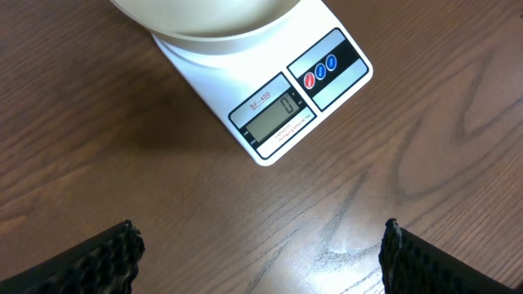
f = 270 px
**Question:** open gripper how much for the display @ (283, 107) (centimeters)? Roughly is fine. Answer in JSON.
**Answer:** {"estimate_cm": 2}

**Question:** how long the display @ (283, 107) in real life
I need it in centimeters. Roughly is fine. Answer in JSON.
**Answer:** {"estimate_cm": 5}

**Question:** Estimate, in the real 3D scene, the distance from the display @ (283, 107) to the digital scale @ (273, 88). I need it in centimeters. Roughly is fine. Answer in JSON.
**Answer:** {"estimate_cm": 2}

